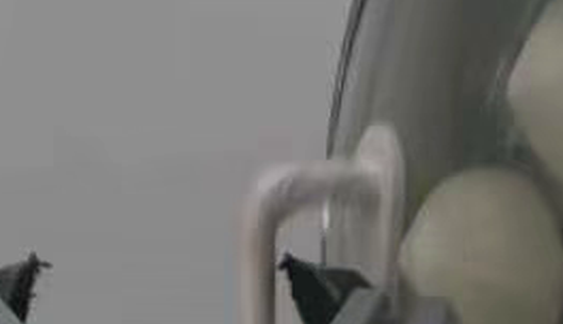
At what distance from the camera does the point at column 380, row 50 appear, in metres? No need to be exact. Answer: 0.31 m
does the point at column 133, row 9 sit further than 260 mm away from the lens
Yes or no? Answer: yes
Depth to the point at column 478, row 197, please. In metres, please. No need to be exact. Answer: 0.31 m
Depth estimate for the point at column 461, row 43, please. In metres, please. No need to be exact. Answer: 0.30 m
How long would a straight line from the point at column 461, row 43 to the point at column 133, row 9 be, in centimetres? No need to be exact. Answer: 27 cm
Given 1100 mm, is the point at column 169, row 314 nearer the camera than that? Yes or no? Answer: yes
